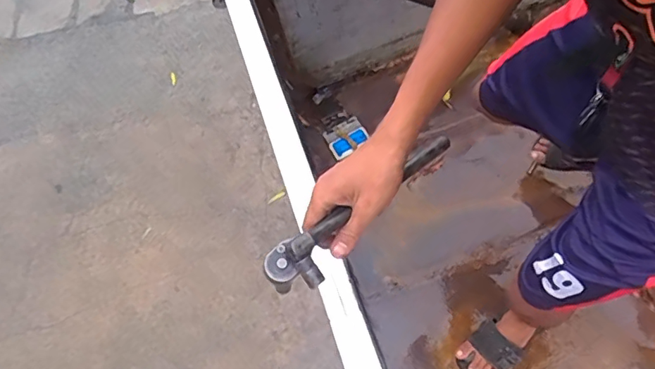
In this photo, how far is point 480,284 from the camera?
1.315m

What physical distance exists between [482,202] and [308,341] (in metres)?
1.338

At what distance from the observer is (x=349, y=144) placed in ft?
5.054

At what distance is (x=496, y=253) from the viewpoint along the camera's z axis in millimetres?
1343

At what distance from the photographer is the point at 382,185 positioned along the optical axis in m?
0.474

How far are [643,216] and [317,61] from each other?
43.99 inches

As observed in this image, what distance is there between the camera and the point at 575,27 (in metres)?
0.646

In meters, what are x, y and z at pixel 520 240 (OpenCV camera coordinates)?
(0.509, 0.147, 1.346)

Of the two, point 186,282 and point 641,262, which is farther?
point 186,282

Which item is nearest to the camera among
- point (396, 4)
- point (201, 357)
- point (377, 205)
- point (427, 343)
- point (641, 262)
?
point (377, 205)

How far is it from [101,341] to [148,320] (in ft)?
0.866

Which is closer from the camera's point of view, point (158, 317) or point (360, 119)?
point (360, 119)

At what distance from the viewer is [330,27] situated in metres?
1.437

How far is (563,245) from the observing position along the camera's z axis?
69.3cm

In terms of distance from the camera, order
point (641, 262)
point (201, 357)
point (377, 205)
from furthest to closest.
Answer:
1. point (201, 357)
2. point (641, 262)
3. point (377, 205)

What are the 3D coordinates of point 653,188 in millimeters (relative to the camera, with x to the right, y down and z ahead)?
(362, 4, 567)

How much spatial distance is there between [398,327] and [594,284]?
0.697m

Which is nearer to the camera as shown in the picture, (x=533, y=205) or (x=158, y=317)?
(x=533, y=205)

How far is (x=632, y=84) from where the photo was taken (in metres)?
0.542

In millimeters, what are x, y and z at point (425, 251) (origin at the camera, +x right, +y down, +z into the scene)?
(266, 182, 1394)

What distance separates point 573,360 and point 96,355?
2274 mm

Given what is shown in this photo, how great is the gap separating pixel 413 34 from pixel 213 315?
1727 mm

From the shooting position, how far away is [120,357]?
2.564 meters
